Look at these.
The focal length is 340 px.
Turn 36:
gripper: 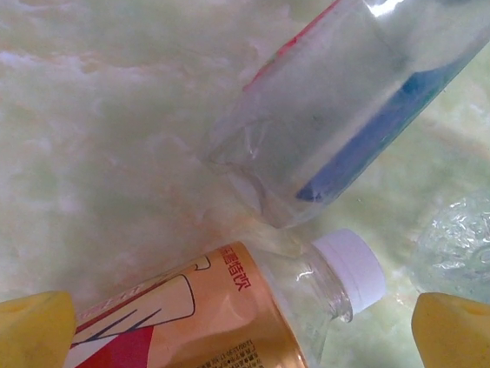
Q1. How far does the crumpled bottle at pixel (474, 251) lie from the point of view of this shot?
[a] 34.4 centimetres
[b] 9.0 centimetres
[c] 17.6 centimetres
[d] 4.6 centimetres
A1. c

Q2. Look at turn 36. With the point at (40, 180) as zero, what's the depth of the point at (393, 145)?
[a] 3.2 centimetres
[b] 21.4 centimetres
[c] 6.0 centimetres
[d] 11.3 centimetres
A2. a

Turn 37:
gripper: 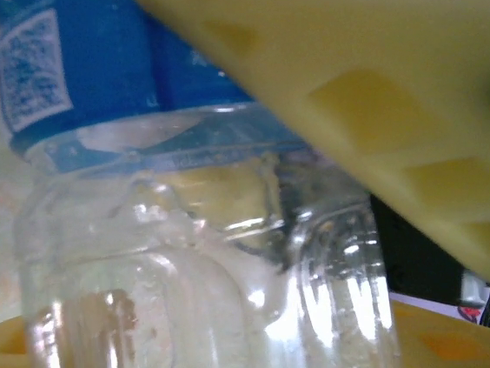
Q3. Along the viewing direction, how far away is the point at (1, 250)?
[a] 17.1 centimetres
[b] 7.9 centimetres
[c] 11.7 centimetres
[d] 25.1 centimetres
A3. d

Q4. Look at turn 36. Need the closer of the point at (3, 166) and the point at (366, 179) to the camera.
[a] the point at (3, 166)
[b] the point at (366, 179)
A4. a

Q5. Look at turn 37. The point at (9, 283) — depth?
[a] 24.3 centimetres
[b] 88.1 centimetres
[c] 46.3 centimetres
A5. a

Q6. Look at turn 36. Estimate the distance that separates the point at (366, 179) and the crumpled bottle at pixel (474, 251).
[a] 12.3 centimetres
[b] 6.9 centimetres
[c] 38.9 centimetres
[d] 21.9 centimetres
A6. b

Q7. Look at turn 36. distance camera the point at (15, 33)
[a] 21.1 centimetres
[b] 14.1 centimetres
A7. b

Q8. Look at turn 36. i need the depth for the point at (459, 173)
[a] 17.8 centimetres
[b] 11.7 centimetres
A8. a

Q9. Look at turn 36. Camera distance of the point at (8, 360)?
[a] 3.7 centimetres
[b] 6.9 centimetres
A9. b

